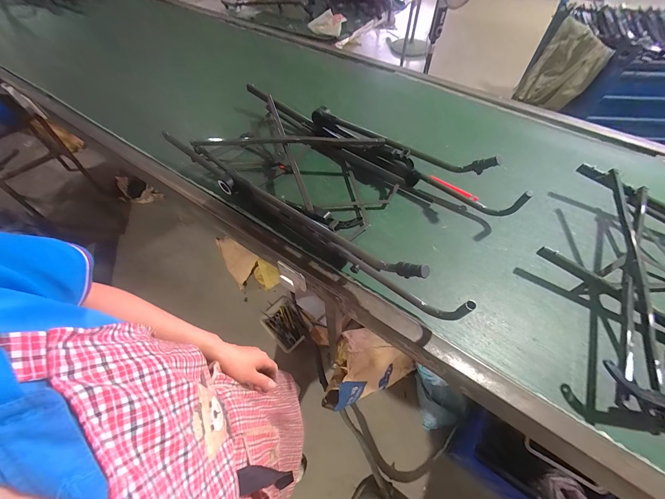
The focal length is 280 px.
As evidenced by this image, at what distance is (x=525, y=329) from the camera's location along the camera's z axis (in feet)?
2.103

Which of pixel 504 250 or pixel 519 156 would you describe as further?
pixel 519 156

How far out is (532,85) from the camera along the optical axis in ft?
6.874

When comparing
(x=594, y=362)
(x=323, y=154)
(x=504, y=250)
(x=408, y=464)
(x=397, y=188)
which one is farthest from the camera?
(x=408, y=464)

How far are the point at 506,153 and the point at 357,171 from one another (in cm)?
56.4

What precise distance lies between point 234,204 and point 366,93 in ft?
3.712

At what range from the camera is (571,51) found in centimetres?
180.6

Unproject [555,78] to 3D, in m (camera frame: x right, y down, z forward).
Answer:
(1.471, -1.123, 1.861)

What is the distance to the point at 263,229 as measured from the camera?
0.798 meters

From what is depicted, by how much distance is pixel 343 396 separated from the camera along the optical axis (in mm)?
984

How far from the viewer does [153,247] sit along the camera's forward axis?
1748mm

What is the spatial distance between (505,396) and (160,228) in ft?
6.299

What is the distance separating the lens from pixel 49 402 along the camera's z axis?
0.141 metres

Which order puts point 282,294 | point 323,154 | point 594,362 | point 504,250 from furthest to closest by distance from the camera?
point 282,294, point 323,154, point 504,250, point 594,362

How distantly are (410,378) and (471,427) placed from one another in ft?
1.119

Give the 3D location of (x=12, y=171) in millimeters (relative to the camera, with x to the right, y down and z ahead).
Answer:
(-1764, -428, 1560)

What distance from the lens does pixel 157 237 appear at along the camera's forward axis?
5.768 feet

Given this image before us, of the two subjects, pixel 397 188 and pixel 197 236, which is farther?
pixel 197 236

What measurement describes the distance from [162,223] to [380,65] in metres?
1.552

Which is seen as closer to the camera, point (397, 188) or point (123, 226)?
point (397, 188)

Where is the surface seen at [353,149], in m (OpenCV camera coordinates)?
(0.070, -0.323, 0.917)

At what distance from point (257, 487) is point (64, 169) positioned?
2163 mm

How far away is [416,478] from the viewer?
1.122 metres
